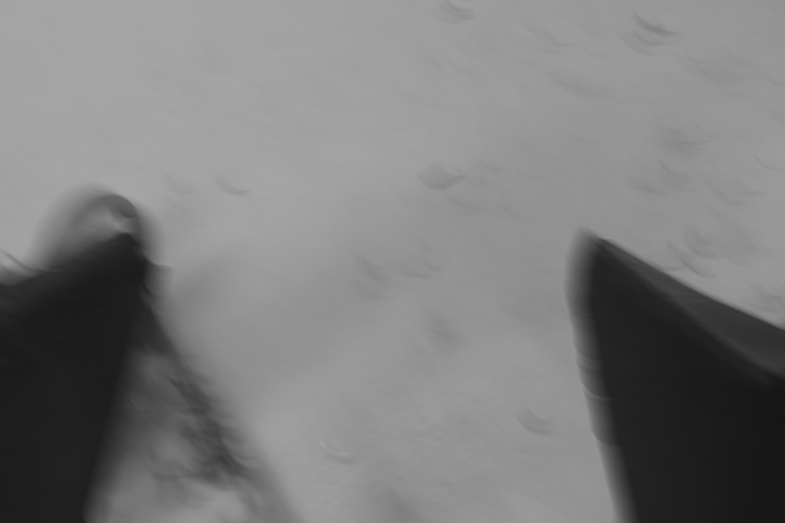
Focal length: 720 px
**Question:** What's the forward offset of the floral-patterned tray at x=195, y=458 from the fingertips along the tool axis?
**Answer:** Estimated 0.008 m.

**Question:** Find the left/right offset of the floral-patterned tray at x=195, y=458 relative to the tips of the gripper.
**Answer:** Looks like 0.068 m left.

